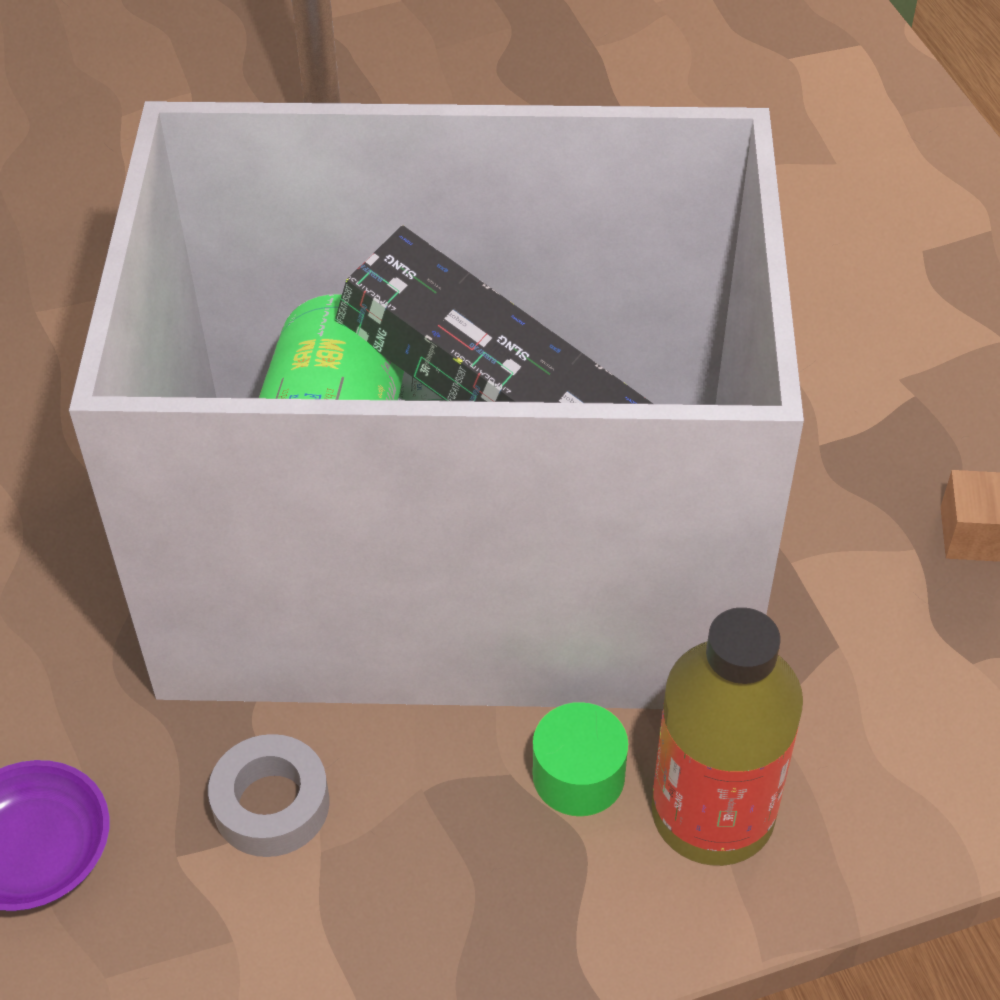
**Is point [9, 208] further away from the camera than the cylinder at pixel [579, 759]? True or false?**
true

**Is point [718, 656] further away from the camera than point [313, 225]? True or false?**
false

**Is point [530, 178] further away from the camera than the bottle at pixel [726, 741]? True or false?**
true

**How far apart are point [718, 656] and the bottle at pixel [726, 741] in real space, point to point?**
roughly 4.3 centimetres

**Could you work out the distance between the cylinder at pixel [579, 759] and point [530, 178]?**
roughly 28.5 centimetres

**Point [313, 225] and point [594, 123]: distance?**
roughly 15.6 centimetres

